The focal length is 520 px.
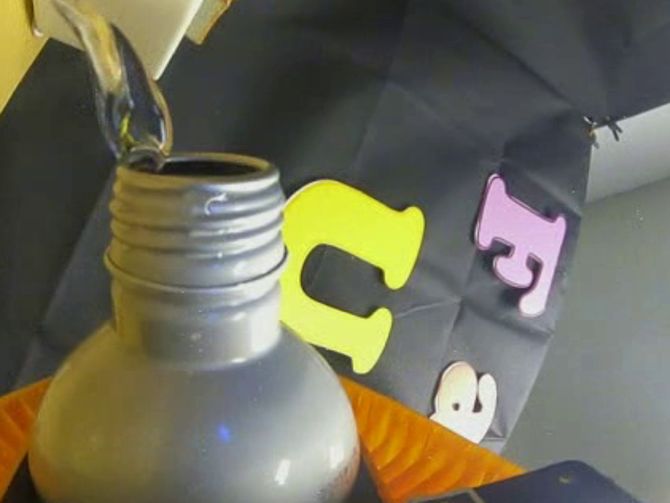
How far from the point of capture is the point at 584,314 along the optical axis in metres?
2.745

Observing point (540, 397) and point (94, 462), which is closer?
point (94, 462)

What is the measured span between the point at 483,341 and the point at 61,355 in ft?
2.781

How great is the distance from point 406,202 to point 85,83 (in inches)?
23.75

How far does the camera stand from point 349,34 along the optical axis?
0.892 m

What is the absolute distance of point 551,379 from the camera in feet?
8.761

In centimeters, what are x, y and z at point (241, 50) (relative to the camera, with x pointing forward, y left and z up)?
(75.8, 13.7, 36.4)

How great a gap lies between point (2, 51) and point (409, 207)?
743 mm

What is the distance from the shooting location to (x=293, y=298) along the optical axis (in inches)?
31.82

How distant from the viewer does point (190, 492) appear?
0.256 ft

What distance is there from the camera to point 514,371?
1.202 meters

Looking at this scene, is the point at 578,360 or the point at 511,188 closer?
the point at 511,188

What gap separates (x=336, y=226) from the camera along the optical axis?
858 mm

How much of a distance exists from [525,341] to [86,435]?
1277 millimetres

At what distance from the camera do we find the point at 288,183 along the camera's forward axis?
0.806m

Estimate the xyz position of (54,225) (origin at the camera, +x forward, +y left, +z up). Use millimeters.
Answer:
(588, 349, 31)

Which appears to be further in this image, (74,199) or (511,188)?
(511,188)

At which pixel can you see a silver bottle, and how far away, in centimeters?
(193, 409), 8.2 centimeters
